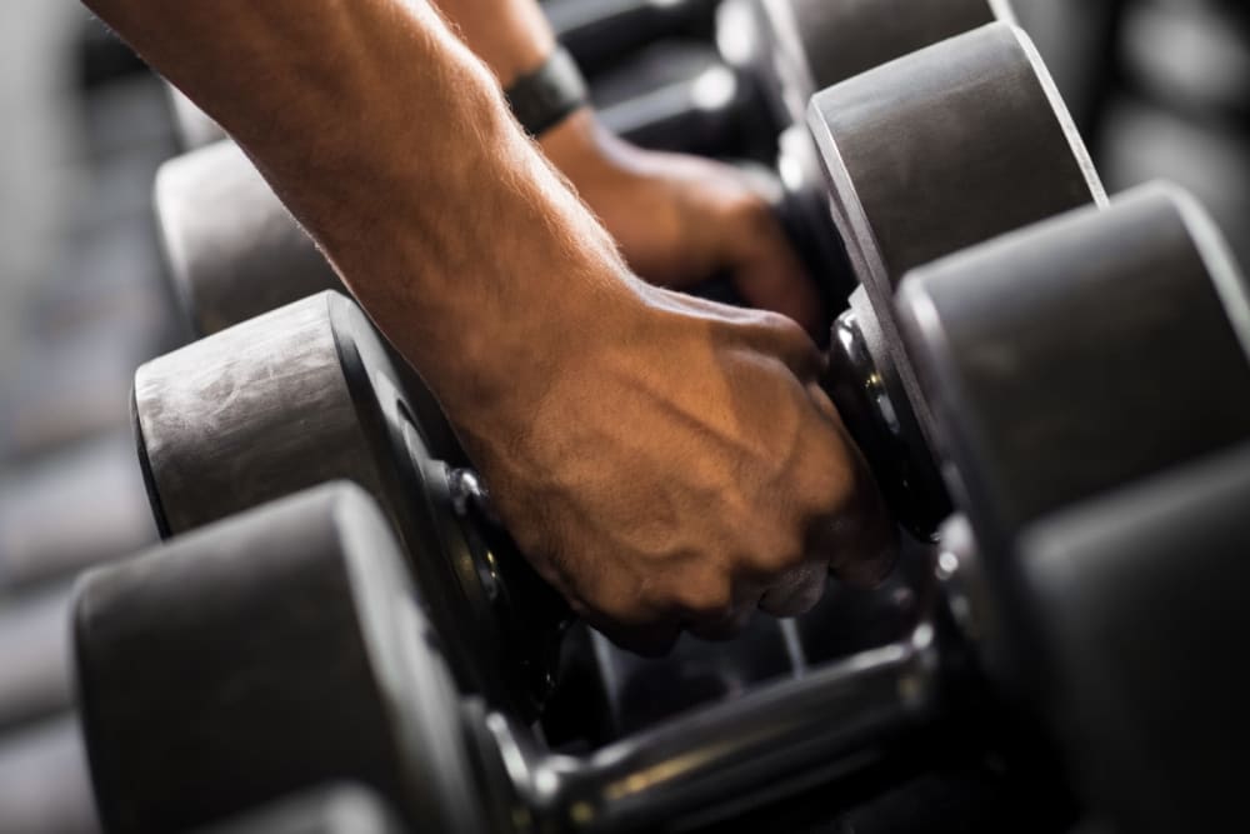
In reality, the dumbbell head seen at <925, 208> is 3 inches wide.
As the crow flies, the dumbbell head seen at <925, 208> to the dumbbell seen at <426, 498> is 7 inches.
